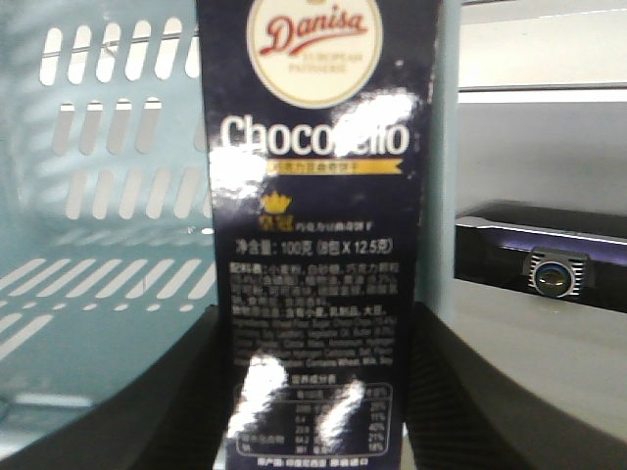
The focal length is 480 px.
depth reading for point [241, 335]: 4.0 inches
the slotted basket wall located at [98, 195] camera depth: 11.8 inches
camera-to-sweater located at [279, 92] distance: Not in view
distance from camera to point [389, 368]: 4.1 inches
